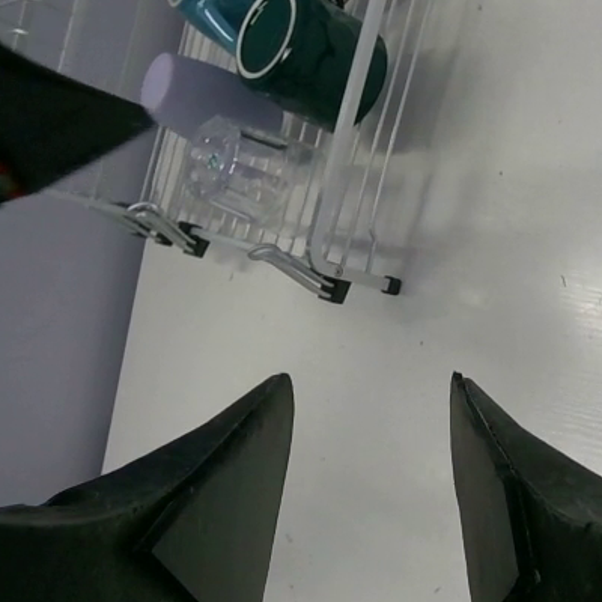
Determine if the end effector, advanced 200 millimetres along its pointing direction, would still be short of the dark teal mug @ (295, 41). Yes
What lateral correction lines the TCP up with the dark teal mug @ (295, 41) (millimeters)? left: 62
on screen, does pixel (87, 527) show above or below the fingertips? Below
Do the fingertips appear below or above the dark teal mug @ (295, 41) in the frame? Below
